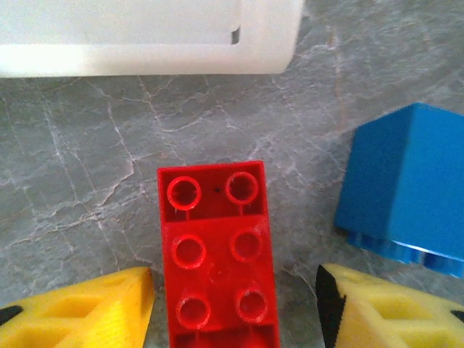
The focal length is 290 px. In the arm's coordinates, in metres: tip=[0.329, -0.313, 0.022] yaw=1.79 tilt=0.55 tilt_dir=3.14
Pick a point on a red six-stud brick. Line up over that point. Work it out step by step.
Red six-stud brick: pixel (218, 247)
Going straight down, the gripper lands at: (232, 280)
Offset right in the image ≈ -0.005 m
Offset up in the image ≈ 0.013 m
Image right, in the arm's axes = (cos(yaw), sin(yaw)) = (cos(1.79), sin(1.79)) = (-0.217, 0.976)
Image up, in the arm's axes = (-sin(yaw), cos(yaw)) = (-0.976, -0.217)
Move = offset right × image right + offset up × image up = -0.005 × (-0.217, 0.976) + 0.013 × (-0.976, -0.217) = (-0.012, -0.008) m
Goal = tip + move = (0.329, -0.313) + (-0.012, -0.008) = (0.317, -0.321) m
Distance to move = √((-0.012)² + (-0.008)²) = 0.014 m
Lined up to begin with (within 0.02 m)? 0.014 < 0.02, so yes
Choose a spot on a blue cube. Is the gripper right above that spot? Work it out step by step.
Blue cube: pixel (406, 188)
Going straight down, the gripper lands at: (232, 280)
Offset right in the image ≈ 0.043 m
Offset up in the image ≈ 0.029 m
Image right, in the arm's axes = (cos(yaw), sin(yaw)) = (cos(1.79), sin(1.79)) = (-0.217, 0.976)
Image up, in the arm's axes = (-sin(yaw), cos(yaw)) = (-0.976, -0.217)
Move = offset right × image right + offset up × image up = 0.043 × (-0.217, 0.976) + 0.029 × (-0.976, -0.217) = (-0.038, 0.036) m
Goal = tip + move = (0.329, -0.313) + (-0.038, 0.036) = (0.291, -0.277) m
Distance to move = √((-0.038)² + 0.036²) = 0.052 m
Lined up (within 0.02 m)? 0.052 ≥ 0.02, so no
